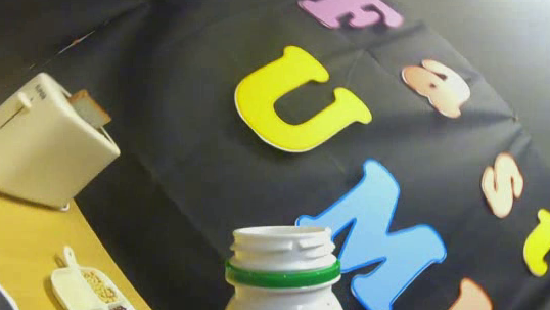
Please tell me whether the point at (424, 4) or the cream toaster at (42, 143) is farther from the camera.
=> The point at (424, 4).
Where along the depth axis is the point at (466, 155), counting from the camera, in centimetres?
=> 94.2 centimeters.
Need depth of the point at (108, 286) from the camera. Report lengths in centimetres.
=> 42.0 centimeters.
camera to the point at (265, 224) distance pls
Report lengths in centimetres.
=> 77.8 centimeters.
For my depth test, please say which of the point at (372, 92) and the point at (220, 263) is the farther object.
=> The point at (372, 92).
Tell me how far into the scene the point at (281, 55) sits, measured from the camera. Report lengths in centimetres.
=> 103.1 centimeters.
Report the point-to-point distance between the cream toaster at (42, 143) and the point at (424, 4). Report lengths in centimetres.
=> 151.0 centimeters.
